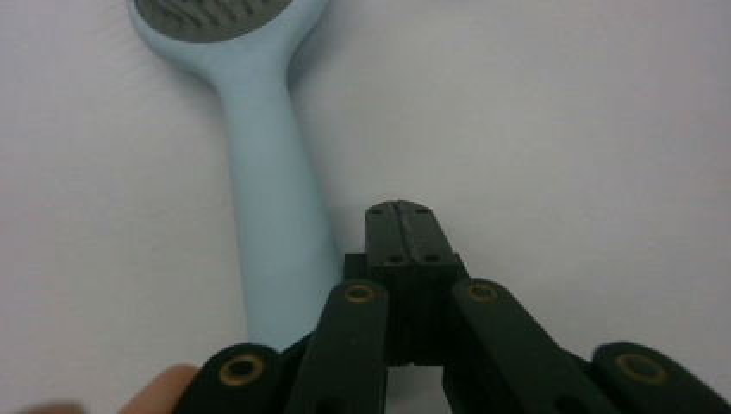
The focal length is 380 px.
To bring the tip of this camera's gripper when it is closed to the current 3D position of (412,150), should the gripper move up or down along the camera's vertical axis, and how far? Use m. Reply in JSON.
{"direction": "up", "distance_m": 0.026}

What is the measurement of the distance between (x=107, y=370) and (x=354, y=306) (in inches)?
3.69

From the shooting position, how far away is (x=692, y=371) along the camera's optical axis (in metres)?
0.102

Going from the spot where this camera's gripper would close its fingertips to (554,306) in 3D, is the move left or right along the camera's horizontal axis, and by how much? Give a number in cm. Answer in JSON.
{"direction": "right", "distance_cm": 4.6}

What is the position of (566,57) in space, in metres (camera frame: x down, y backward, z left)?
(-0.053, -0.131, -0.070)

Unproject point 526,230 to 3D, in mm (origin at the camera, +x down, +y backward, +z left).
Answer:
(7, -115, -50)

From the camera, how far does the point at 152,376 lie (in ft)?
0.361

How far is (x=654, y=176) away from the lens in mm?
117

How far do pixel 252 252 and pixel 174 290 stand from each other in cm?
3.2

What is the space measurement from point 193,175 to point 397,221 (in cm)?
7.7

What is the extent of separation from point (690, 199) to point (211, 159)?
15.5 centimetres

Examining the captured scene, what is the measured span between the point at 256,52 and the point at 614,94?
12.0 cm

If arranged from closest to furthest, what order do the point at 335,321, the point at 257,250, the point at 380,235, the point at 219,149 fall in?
the point at 335,321 < the point at 380,235 < the point at 257,250 < the point at 219,149

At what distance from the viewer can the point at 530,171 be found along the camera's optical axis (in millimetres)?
120

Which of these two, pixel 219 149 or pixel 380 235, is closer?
pixel 380 235

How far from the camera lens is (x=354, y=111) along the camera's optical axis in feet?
0.426

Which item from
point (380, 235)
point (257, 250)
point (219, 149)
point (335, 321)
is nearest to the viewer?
point (335, 321)

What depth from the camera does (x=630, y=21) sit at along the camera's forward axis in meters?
0.133

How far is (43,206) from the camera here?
0.417 feet

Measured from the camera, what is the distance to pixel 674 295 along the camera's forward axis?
0.108m

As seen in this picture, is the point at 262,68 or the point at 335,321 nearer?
the point at 335,321

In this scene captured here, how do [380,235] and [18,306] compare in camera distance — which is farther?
[18,306]

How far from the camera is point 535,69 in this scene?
0.427 feet

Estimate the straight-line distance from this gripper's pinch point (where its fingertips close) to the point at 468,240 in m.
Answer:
0.022

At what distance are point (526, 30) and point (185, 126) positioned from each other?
12.7 cm

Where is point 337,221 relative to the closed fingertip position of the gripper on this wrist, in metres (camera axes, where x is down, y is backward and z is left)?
(-0.003, -0.007, 0.019)

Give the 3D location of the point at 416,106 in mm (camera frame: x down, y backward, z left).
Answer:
(-35, -129, -17)
